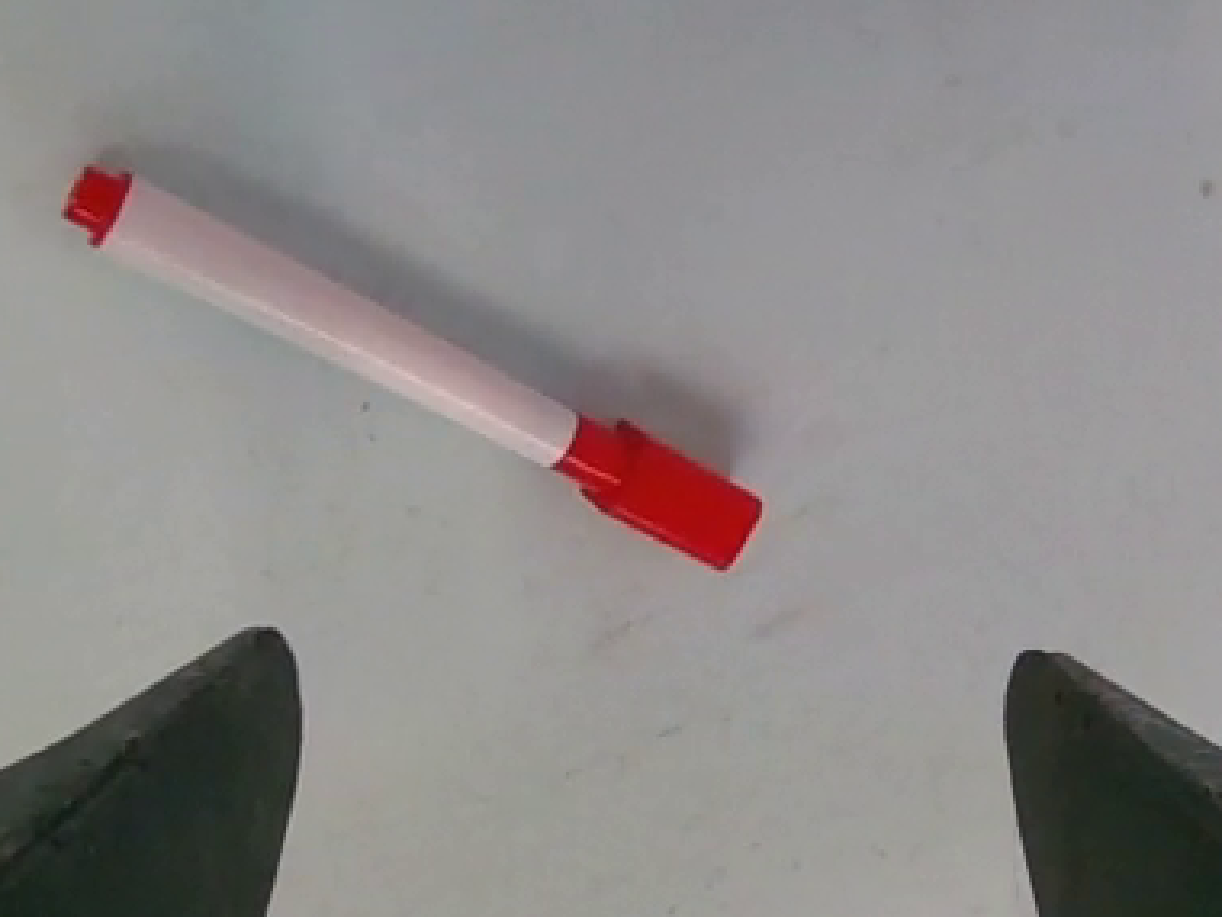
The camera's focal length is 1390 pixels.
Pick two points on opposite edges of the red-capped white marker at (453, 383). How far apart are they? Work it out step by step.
Actual size ≈ 10.4 cm
Opposite edges: (72, 186), (747, 535)
Size in pixels = √((747 - 72)² + (535 - 186)²) = 760 px
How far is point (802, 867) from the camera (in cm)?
26.0
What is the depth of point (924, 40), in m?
0.21
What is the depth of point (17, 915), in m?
0.09
